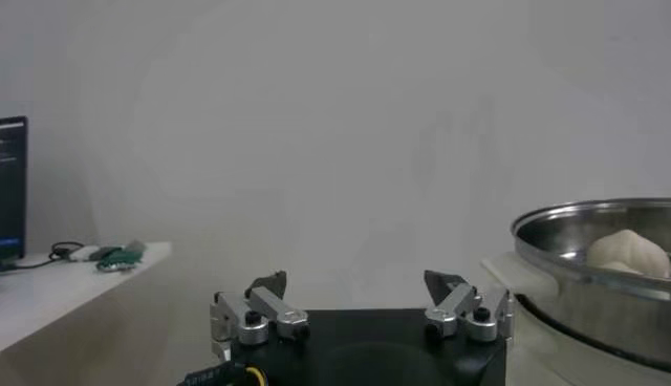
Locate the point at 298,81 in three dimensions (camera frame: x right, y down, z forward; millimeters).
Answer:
(-76, -215, 644)

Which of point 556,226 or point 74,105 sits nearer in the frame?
point 556,226

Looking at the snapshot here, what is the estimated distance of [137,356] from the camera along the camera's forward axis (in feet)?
2.549

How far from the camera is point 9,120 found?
61.6 cm

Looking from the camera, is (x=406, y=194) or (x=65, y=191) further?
(x=65, y=191)

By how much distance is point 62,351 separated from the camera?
2.610 ft

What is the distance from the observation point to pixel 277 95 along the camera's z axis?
653mm

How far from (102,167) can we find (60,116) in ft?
0.439

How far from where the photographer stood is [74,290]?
43.3 cm

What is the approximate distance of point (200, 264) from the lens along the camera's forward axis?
0.727 m

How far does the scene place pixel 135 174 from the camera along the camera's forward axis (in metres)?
0.712

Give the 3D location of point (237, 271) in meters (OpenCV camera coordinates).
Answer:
(-0.212, 0.156, 0.720)

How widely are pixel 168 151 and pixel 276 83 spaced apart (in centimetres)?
26.3

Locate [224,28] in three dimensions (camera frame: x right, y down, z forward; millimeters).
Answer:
(-214, -314, 643)

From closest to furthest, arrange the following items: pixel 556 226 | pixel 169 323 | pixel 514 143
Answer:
pixel 556 226, pixel 514 143, pixel 169 323

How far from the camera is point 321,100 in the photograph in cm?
64.5

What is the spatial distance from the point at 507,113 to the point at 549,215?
0.740 feet

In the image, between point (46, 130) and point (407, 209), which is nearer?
point (407, 209)

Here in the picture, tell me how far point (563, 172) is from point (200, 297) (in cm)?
76.0

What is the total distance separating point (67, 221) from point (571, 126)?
1.033 metres

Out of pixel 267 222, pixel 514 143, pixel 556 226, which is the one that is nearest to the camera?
pixel 556 226

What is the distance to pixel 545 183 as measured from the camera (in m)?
0.623

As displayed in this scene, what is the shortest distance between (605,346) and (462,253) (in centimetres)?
37.5
